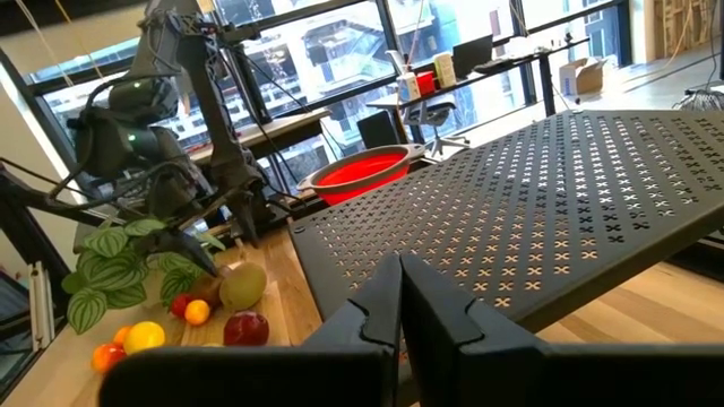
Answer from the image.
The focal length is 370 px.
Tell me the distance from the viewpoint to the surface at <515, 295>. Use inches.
6.4

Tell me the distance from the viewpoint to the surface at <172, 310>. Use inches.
20.8

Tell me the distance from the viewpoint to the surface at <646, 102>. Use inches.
137.0

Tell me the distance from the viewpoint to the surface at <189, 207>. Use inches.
18.9

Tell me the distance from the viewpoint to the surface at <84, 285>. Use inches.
21.6

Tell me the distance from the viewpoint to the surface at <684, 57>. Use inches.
169.6

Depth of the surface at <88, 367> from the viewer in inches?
19.3

